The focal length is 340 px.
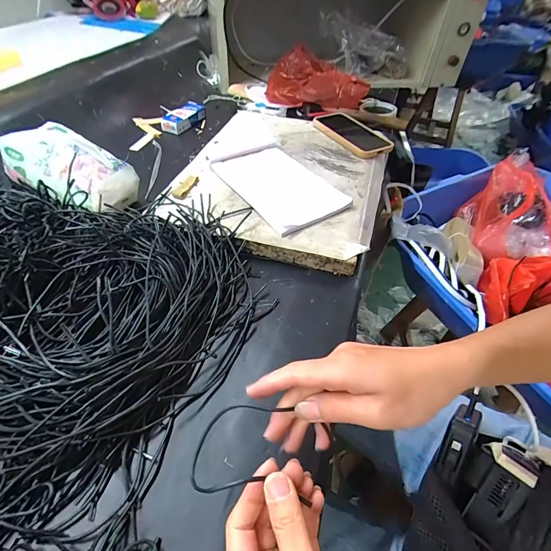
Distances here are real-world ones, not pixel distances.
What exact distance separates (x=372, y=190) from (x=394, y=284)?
908 mm

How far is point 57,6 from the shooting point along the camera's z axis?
1.06m

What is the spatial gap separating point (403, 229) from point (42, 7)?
4.312 ft

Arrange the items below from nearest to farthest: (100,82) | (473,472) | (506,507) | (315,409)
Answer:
(315,409) → (506,507) → (473,472) → (100,82)

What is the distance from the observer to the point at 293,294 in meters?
0.41

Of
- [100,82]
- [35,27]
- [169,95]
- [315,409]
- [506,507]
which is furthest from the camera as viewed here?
[35,27]

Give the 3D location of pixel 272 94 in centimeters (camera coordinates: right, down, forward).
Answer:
(-0.6, -42.2, 78.2)

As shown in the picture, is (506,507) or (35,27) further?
(35,27)

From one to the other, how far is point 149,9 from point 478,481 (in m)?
1.43

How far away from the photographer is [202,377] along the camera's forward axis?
1.137 ft

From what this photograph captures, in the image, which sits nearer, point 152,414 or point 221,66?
point 152,414

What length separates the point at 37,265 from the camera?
32.9 centimetres

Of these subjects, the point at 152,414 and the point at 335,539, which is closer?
the point at 152,414

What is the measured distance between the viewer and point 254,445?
0.29 meters

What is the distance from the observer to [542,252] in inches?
28.21

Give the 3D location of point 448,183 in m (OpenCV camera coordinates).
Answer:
(0.388, -0.205, 0.751)

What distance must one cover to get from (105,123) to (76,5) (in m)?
0.76

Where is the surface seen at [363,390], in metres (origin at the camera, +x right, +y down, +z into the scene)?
(0.059, 0.077, 0.225)

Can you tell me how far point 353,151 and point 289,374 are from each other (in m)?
0.48

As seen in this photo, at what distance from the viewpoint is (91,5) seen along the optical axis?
1090 mm

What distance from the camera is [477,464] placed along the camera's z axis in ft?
1.11

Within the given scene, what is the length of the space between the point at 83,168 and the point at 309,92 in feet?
1.71

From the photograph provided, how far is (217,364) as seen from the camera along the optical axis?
355mm
